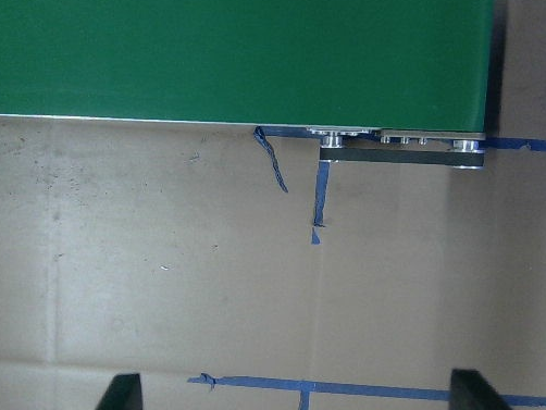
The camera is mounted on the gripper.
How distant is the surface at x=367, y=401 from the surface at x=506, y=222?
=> 211 mm
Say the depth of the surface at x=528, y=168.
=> 459 mm
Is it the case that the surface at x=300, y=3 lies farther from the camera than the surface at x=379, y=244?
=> nope
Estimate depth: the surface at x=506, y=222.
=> 465 mm
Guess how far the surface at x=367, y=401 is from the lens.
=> 484 mm
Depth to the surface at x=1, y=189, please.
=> 462 mm
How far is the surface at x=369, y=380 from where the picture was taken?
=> 481 mm
